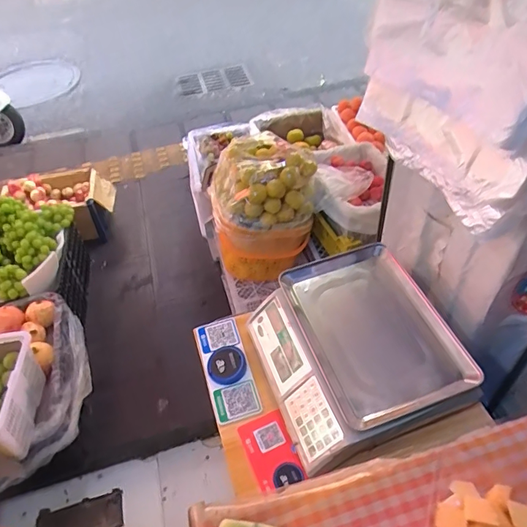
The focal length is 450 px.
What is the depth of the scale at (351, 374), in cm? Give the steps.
Edge pixels: (289, 435), (468, 353)
Physical size: about 35.9 cm
Size in the image = sqrt((468 - 289)^2 + (435 - 353)^2) = 197 px
Distance from the camera = focal length * physical size / size in the image = 450 * 35.9 / 197 = 82.0 cm
